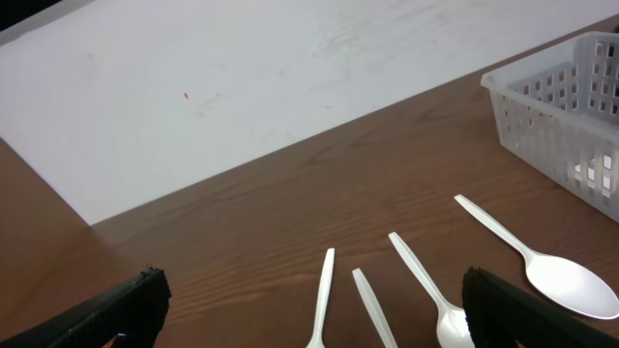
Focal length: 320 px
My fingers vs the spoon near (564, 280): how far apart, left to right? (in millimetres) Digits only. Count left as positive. -180
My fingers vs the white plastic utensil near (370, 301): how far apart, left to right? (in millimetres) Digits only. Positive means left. -52
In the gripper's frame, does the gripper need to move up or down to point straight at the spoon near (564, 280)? down
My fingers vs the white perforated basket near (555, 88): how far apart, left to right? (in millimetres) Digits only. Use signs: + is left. -276
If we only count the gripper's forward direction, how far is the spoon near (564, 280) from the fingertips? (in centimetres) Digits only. 9.5
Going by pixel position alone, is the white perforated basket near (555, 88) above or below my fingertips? above
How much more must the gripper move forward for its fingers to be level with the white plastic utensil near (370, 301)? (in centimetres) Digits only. 12.7
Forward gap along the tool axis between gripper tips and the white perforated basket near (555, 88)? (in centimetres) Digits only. 28.9
